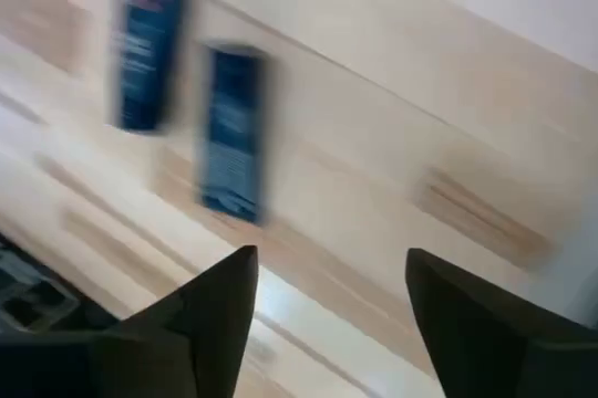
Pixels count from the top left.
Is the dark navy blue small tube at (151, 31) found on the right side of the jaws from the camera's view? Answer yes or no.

no

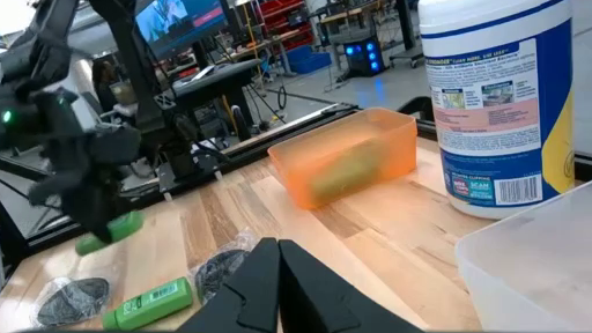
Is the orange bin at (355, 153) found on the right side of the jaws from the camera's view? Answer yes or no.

yes

